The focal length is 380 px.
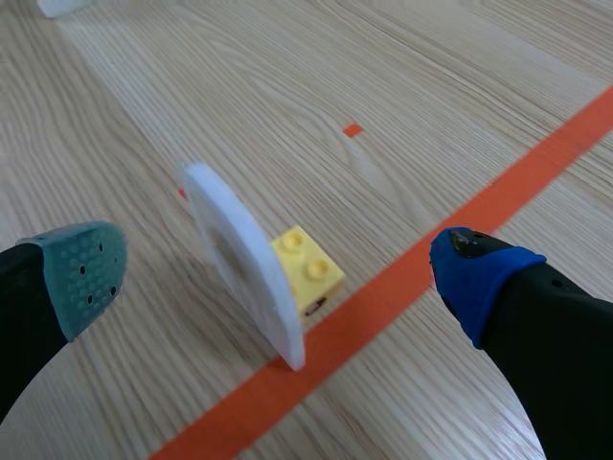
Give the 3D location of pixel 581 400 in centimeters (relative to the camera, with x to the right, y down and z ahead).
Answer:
(4.7, 3.0, 6.5)

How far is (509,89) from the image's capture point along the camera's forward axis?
22.9 centimetres

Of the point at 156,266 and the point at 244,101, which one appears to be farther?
the point at 244,101

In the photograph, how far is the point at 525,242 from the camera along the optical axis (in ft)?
0.573

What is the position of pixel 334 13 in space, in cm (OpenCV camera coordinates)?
(1.6, -15.8, 27.4)

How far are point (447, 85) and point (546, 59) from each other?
0.073m

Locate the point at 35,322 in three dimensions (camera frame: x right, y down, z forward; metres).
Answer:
(-0.061, 0.021, 0.082)

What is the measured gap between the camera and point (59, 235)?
0.297 feet

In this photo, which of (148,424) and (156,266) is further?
(156,266)

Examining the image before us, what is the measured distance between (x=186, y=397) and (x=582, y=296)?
5.34 inches

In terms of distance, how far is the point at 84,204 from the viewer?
192 millimetres

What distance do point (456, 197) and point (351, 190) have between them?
53 mm

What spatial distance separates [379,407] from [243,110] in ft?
0.574

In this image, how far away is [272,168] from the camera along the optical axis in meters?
0.202

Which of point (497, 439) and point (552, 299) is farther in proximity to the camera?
point (497, 439)

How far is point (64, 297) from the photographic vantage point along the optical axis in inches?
3.49

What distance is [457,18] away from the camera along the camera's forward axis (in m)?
0.268

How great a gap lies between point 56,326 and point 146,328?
7.5 centimetres

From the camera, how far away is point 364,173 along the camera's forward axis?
0.198 meters

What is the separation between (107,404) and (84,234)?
8.7 cm

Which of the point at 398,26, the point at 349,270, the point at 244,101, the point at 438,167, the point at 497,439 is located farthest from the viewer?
the point at 398,26

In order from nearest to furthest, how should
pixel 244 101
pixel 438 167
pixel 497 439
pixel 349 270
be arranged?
pixel 497 439 → pixel 349 270 → pixel 438 167 → pixel 244 101

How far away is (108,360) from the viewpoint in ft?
0.499
